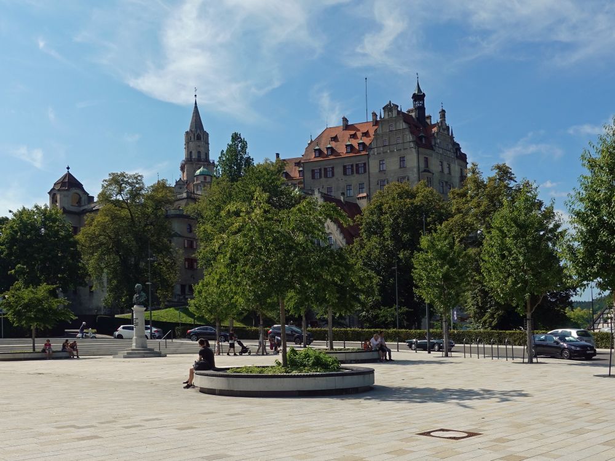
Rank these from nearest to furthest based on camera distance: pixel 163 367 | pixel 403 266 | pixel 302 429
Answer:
1. pixel 302 429
2. pixel 163 367
3. pixel 403 266

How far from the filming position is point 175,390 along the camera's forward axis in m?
20.3

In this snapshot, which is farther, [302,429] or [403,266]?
[403,266]

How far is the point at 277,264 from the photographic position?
1925 cm

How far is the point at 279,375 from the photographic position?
57.0 ft

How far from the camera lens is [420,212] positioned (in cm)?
7144

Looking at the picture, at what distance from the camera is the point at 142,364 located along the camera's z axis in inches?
1447

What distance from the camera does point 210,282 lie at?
22.9 meters

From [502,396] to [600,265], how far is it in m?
8.86

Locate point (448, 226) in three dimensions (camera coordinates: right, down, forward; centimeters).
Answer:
(1288, -37, 6081)

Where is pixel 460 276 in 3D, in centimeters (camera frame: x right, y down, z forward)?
(907, 276, 3938)

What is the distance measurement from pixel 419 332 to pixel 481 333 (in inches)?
258

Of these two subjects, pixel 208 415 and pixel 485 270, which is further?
pixel 485 270

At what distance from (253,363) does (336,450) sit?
22.9 m

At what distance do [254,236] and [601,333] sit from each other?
118 feet

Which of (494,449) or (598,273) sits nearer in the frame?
(494,449)

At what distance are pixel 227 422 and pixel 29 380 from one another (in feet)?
51.3

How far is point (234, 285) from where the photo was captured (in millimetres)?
20078

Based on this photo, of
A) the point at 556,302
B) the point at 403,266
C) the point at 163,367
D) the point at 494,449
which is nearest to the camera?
the point at 494,449

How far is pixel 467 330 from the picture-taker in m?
56.8

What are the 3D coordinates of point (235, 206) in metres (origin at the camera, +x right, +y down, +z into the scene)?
(-2.30, -0.78, 21.34)

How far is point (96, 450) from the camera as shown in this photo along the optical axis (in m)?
9.95

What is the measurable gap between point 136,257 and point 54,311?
3141 cm
